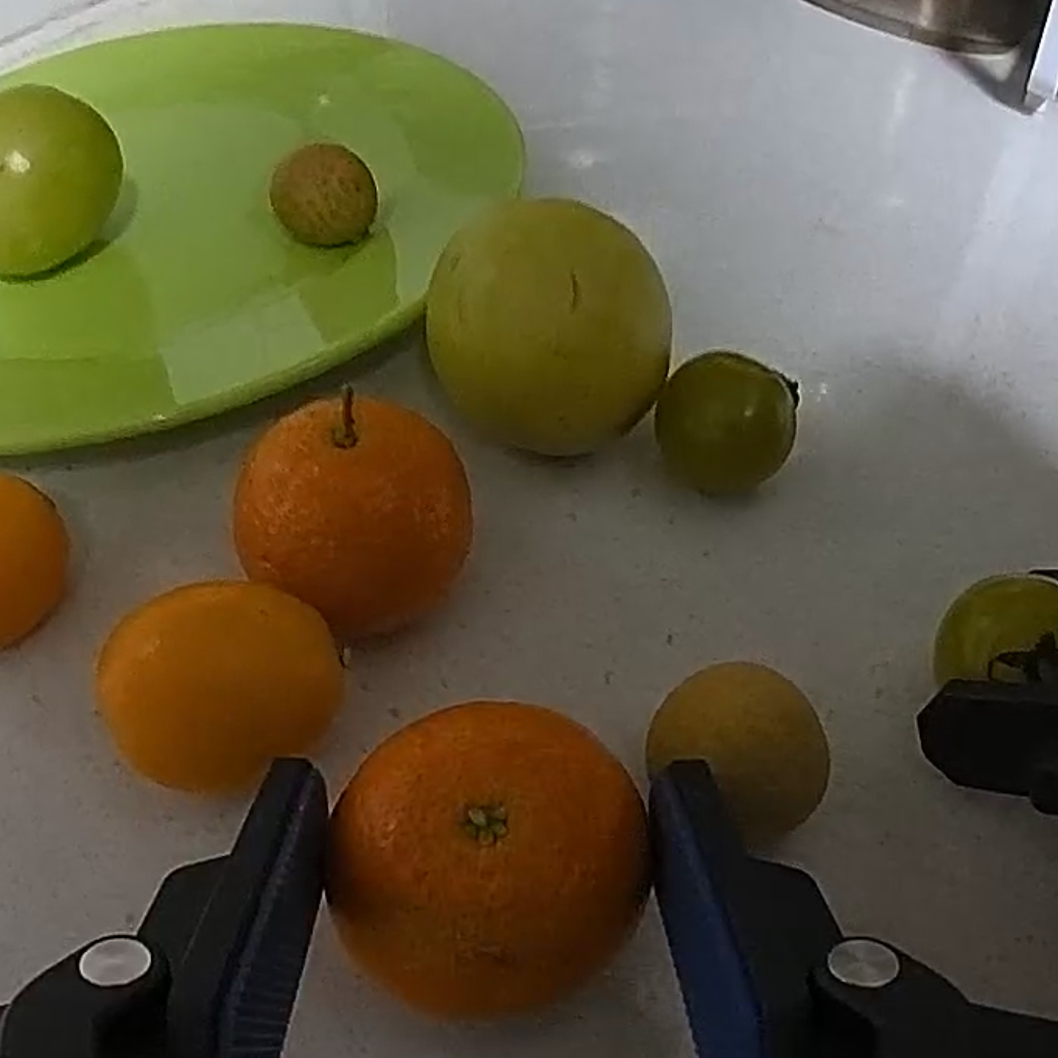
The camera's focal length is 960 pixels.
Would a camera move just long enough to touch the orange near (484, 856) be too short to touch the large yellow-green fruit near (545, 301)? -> yes
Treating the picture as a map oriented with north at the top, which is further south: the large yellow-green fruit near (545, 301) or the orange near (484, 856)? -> the orange
